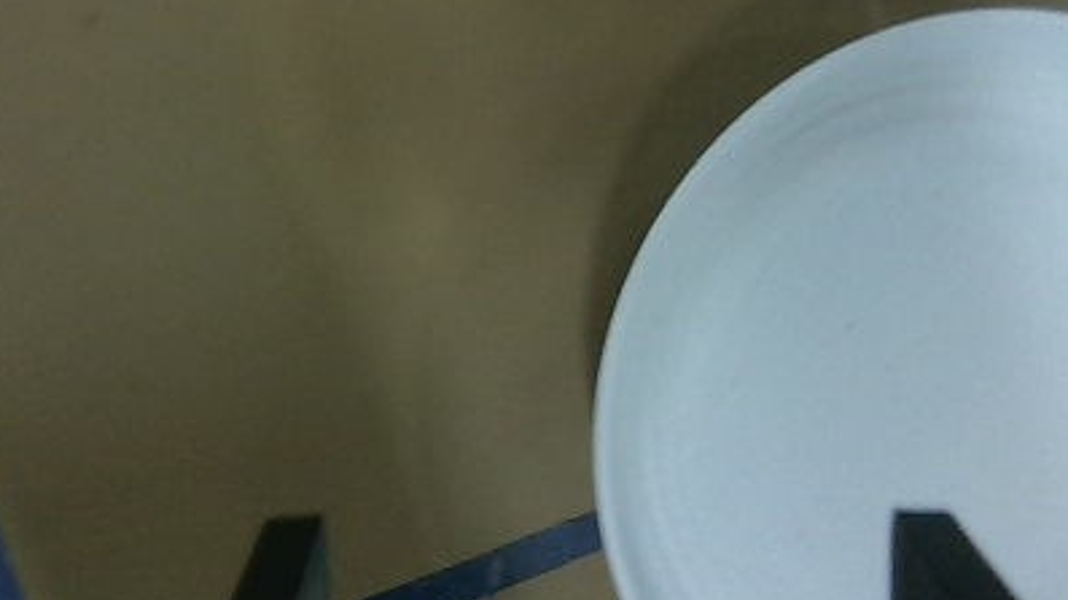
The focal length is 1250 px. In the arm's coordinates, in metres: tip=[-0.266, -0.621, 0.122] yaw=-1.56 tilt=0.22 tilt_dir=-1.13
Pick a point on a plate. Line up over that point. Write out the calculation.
Plate: pixel (1002, 267)
Spot straight below the gripper: (446, 358)
Gap right in the image ≈ 0.139 m
Gap up in the image ≈ 0.015 m
Image right, in the arm's axes = (cos(yaw), sin(yaw)) = (cos(-1.56), sin(-1.56)) = (0.011, -1.000)
Image up, in the arm's axes = (-sin(yaw), cos(yaw)) = (1.000, 0.011)
Move = gap right × image right + gap up × image up = 0.139 × (0.011, -1.000) + 0.015 × (1.000, 0.011) = (0.017, -0.139) m
Goal = tip + move = (-0.266, -0.621) + (0.017, -0.139) = (-0.249, -0.760) m
Length of the move = √(0.017² + (-0.139)²) = 0.140 m
Lined up before moving (within 0.02 m)? 0.140 ≥ 0.02, so no
